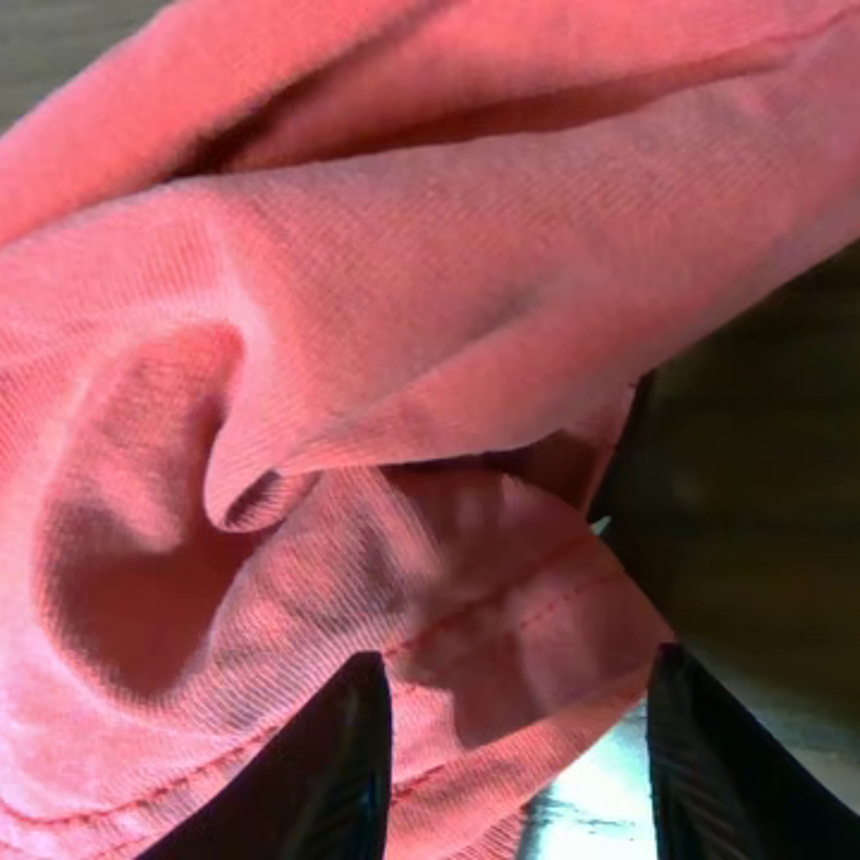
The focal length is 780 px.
In which lateral direction, left or right, does the garment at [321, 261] sit relative to the gripper?
Answer:
left
How far in front of the end effector tip, along its axis, is the garment? Give it in centimetres.
Answer:
1 cm
Does the robot need to move its hand up or down, as its camera sees things, to point at the garment?
Answer:
up
